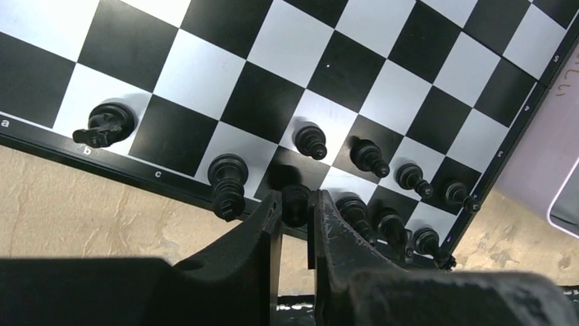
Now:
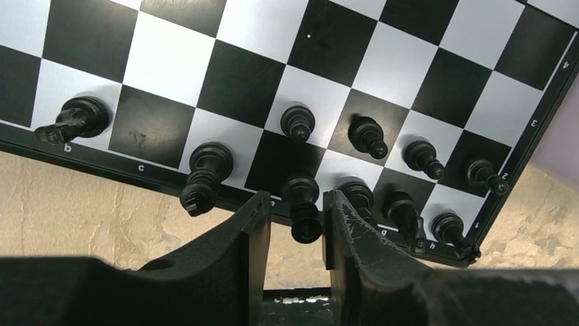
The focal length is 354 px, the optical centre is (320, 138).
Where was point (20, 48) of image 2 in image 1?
[57, 51]
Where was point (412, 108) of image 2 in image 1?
[406, 135]
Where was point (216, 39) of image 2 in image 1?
[247, 61]
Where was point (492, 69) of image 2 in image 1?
[472, 107]
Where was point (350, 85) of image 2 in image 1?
[358, 112]
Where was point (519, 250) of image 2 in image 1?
[477, 263]
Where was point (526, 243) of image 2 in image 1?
[484, 257]
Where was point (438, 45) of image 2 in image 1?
[432, 83]
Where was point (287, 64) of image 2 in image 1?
[306, 88]
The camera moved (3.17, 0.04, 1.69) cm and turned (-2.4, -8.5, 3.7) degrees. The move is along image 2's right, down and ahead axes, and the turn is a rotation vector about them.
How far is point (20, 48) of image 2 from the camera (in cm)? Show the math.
Match in image 1: (57, 51)
Lens distortion: small
With the camera's turn undone = (57, 51) rotated by (2.4, 8.5, -3.7) degrees = (124, 58)
Disparity in x = 124 - 20 = 104 px
Pixels from centre = 124 - 320 = -196 px
Depth = (focal length * move right - pixels from centre * move ahead) / disparity = (354 * 3.17 - (-196) * 1.69) / 104 = (1122.18 - (-331.24)) / 104 = 1453.42 / 104 = 14.0 cm
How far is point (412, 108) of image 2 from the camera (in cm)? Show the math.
Match in image 1: (406, 135)
Lens distortion: small
With the camera's turn undone = (406, 135) rotated by (2.4, 8.5, -3.7) degrees = (463, 112)
Disparity in x = 463 - 412 = 51 px
Pixels from centre = 463 - 320 = 143 px
Depth = (focal length * move right - pixels from centre * move ahead) / disparity = (354 * 3.17 - 143 * 1.69) / 51 = (1122.18 - 241.67) / 51 = 880.51 / 51 = 17.3 cm
